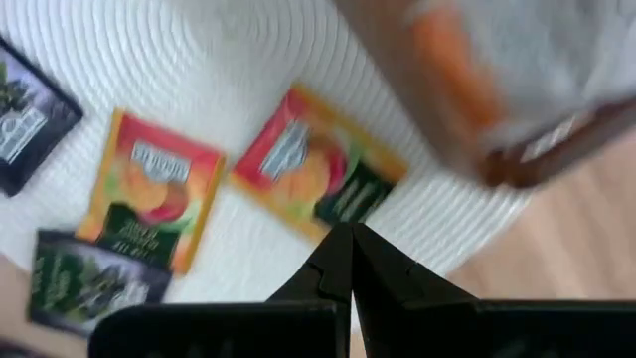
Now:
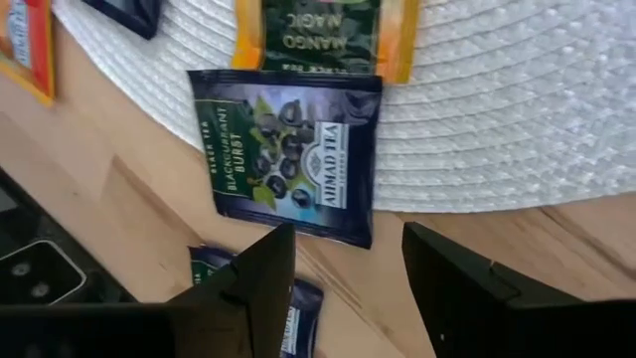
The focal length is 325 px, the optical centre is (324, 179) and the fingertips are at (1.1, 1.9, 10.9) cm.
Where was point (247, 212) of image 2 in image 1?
[59, 324]
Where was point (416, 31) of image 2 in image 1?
[195, 252]
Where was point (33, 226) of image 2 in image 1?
out of view
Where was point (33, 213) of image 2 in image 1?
out of view
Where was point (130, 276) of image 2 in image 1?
out of view
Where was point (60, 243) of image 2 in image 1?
out of view
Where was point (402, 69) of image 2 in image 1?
[185, 267]
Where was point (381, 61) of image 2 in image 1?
[174, 262]
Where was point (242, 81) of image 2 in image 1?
[82, 244]
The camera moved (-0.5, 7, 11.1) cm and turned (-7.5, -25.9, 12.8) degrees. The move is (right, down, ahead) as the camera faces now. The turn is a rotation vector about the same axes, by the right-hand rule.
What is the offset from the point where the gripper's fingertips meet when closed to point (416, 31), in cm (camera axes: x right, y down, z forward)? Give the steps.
Same point in image 1: (195, 252)
Lens distortion: small
Without the rotation = (195, 252) rotated by (7.5, 25.9, -12.8) degrees = (361, 214)
Parallax in y = 214 - 31 = 183 px
Pixels from centre = 214 - 179 = 35 px
Depth = (focal length * move down - pixels from centre * move ahead) / parallax = (325 * 7 - 35 * 11.1) / 183 = (2275 - 388.5) / 183 = 1886.5 / 183 = 10.3 cm
Right of the camera = (x - centre x) * depth / focal length = (416 - 324) * 10.3 / 325 = 2.9 cm
Down from the camera = (y - centre y) * depth / focal length = (31 - 179) * 10.3 / 325 = -4.7 cm
Offset = (right, down, depth) - fingertips = (2.9, -4.7, 10.3) - (1.1, 1.9, 10.9) = (1.8, -6.6, -0.6) cm
Would closing now pinch that exact spot? no
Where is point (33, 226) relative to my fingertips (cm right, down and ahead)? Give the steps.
Same point in image 1: out of view, so can't triangulate
Estimated depth: about 21.6 cm
Right of the camera: about -19.7 cm
Down from the camera: about 3.1 cm
Offset = (right, down, depth) - fingertips = (-19.7, 3.1, 21.6) - (1.1, 1.9, 10.9) = (-20.8, 1.2, 10.7) cm
Would closing now pinch that exact spot? no
